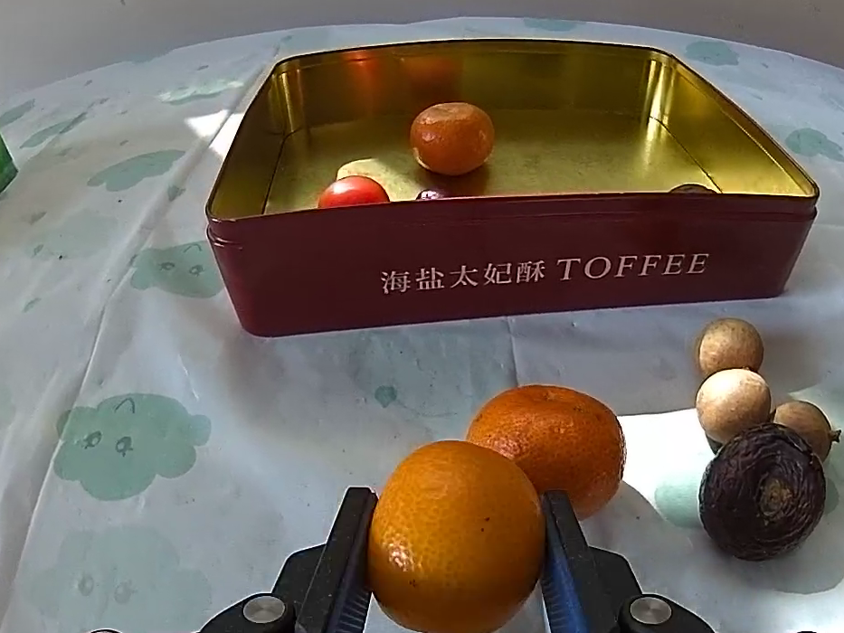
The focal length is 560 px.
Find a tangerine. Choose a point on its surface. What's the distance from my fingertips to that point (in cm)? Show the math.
Where the fingertips would meet: pixel (455, 503), depth ≈ 13.1 cm
Tangerine: pixel (459, 540), depth ≈ 9.3 cm
Ahead = object depth - fingertip depth = 9.3 - 13.1 = -3.8 cm
Right of the fingertips ≈ 0.1 cm
Down from the fingertips ≈ -0.3 cm
Straight-line distance = sqrt(ahead^2 + right^2 + down^2) = sqrt((-3.8)^2 + 0.1^2 + (-0.3)^2) = 3.8 cm
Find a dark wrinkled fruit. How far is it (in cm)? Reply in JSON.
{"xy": [765, 491], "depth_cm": 13.1}
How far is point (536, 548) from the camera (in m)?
0.100
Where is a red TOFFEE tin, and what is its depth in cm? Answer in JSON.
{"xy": [640, 148], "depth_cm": 29.5}
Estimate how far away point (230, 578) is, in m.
0.139
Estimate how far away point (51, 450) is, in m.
0.163
